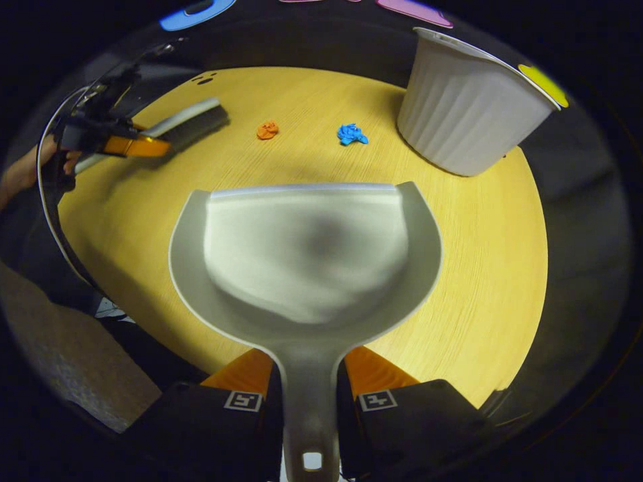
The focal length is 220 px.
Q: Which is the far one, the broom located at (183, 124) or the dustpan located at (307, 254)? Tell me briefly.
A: Looks like the broom.
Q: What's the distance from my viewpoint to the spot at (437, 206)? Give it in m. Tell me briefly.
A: I'd estimate 0.267 m.
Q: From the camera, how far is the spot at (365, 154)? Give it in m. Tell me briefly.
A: The spot at (365, 154) sits about 0.291 m away.
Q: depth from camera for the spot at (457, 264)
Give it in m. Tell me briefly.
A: It's roughly 0.240 m from the lens.
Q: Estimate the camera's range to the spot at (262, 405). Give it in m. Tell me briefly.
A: 0.059 m or so.
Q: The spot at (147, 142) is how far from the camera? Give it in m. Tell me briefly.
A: 0.198 m.
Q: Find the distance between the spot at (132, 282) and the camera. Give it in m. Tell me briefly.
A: 0.211 m.
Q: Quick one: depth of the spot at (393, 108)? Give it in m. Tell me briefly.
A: Roughly 0.338 m from the viewpoint.
